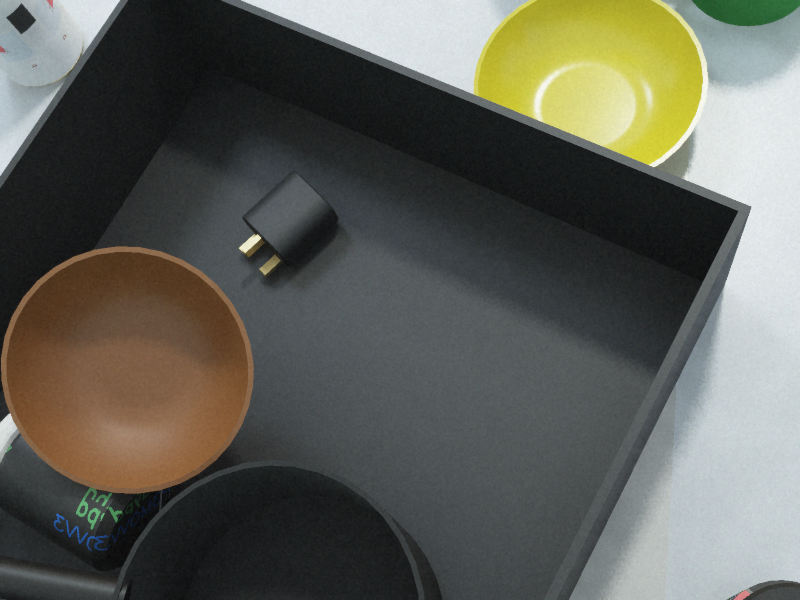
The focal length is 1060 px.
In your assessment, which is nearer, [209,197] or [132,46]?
[132,46]

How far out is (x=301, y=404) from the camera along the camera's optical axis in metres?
0.678

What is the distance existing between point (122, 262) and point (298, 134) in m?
0.193

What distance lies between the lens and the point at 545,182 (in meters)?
0.645

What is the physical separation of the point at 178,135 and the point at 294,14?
0.125m

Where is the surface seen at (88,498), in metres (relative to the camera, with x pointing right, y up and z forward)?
(-0.179, -0.114, 0.605)

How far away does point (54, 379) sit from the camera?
24.34 inches

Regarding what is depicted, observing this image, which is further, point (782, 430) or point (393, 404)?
point (393, 404)

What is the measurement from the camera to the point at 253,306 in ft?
2.317

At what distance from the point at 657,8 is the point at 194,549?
45.1 cm

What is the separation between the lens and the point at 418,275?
2.275ft

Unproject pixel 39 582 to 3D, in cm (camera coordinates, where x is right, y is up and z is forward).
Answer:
(-19.2, -15.1, 56.3)

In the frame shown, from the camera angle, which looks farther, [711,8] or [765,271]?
[711,8]

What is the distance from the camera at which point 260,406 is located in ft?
2.239

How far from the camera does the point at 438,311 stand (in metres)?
0.683

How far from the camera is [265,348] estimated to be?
69.5 centimetres

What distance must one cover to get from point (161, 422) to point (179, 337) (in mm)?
52

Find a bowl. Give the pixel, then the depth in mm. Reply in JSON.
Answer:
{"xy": [127, 370], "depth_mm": 630}
